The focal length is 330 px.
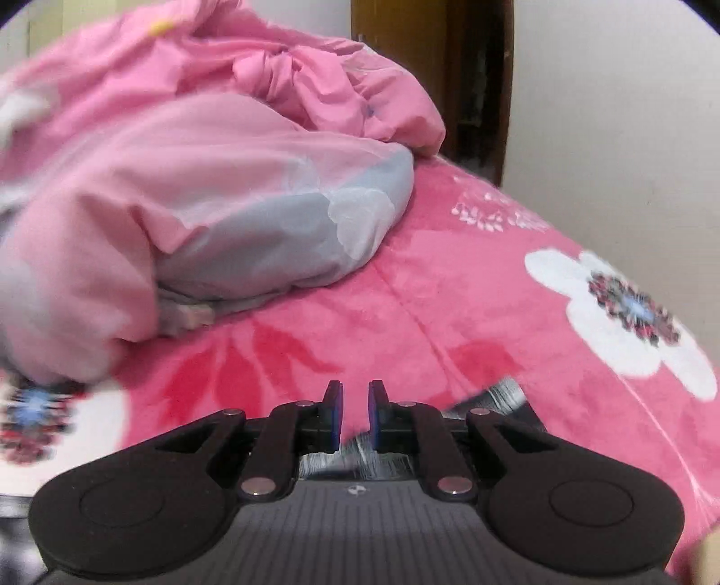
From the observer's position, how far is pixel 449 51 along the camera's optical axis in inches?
65.87

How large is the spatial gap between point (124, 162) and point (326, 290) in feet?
0.599

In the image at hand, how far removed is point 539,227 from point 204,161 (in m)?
0.358

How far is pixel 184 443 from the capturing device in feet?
0.223

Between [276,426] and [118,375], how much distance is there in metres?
0.187

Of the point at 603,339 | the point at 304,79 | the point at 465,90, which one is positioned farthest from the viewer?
the point at 465,90

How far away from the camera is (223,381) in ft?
0.631

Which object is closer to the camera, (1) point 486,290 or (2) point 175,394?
(2) point 175,394

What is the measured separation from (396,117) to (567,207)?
947 millimetres

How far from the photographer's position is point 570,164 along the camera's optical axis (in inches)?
39.72

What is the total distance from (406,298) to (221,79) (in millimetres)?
436

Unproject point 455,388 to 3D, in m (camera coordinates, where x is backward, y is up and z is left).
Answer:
(-0.186, -0.044, -0.054)

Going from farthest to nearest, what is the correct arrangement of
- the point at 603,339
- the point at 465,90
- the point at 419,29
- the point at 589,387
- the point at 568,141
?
the point at 465,90 > the point at 419,29 > the point at 568,141 > the point at 603,339 > the point at 589,387

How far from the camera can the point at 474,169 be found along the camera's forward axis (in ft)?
7.257

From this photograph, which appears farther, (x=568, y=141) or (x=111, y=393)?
(x=568, y=141)

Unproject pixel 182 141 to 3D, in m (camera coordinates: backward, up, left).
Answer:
(-0.221, 0.139, 0.146)

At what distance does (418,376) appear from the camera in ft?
0.637

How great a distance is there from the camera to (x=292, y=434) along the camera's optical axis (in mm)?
77

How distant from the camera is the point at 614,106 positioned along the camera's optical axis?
0.710m

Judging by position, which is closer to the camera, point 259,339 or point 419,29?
point 259,339

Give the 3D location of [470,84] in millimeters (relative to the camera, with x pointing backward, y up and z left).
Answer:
(-1840, 1555, -747)

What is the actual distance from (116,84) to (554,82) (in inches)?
55.38

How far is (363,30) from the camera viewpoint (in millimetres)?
1314
